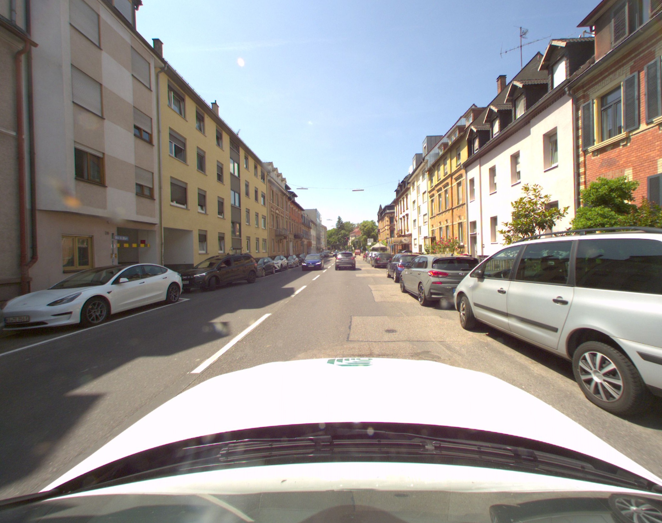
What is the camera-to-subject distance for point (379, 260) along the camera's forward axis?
25361 mm

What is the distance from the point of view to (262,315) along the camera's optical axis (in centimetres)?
703

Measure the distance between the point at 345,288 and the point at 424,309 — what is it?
507cm

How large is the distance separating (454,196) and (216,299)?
21308mm

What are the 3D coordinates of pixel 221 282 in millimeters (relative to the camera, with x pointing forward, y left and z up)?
(13807, 5206, -956)

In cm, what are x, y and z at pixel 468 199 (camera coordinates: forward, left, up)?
(2050, -1042, 465)

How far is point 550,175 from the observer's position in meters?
11.7

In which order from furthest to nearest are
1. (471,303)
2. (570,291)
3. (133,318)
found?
(133,318) > (471,303) > (570,291)

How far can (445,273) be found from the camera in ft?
23.7

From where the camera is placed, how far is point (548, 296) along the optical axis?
3178 mm

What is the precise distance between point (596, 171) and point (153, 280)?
51.5 ft

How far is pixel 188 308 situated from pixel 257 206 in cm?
2409

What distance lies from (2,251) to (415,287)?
12.1 m

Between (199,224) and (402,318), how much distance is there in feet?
55.8

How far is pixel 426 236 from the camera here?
33.5 metres

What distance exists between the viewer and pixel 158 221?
1452cm

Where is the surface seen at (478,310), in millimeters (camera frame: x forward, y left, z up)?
(4840, -2608, -861)

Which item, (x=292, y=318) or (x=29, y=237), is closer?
(x=292, y=318)

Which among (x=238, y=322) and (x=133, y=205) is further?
(x=133, y=205)

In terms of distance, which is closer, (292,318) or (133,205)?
(292,318)

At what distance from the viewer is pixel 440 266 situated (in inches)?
286

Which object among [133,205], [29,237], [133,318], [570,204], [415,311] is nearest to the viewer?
[415,311]

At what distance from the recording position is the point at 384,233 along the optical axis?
77.4m
